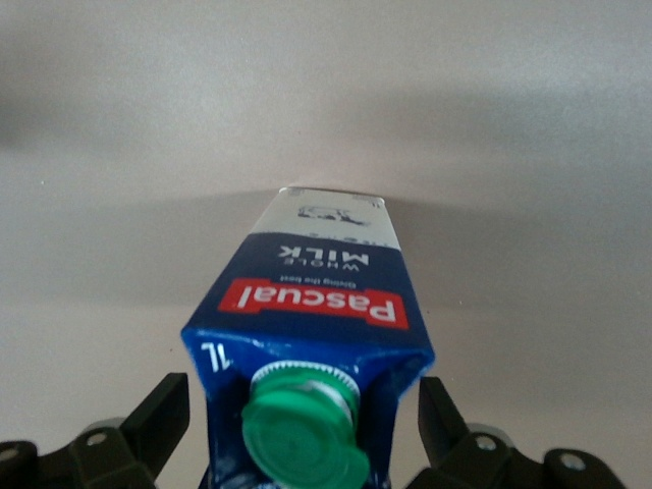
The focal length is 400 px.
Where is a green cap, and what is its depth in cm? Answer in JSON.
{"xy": [300, 415], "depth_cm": 9.8}
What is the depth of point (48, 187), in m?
0.286
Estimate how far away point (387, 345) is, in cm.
10.9
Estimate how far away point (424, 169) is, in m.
0.273
